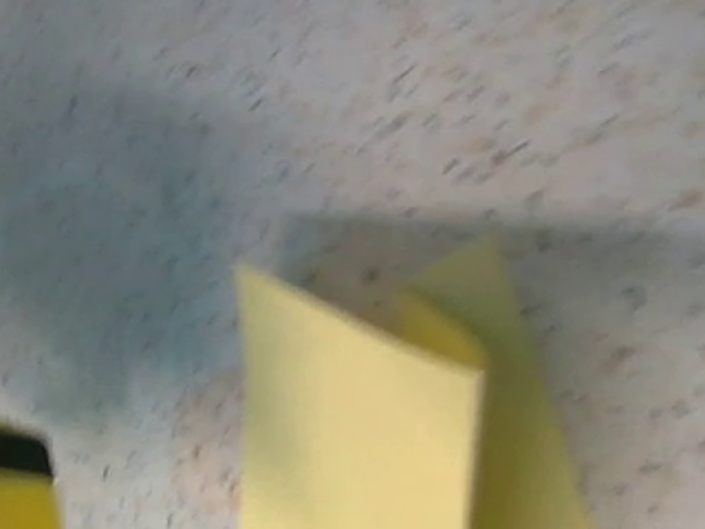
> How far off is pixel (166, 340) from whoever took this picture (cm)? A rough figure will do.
25 centimeters
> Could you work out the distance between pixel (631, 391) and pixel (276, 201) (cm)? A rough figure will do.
11 centimeters
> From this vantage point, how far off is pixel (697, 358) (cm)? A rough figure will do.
16 centimeters
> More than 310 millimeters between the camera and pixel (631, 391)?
no
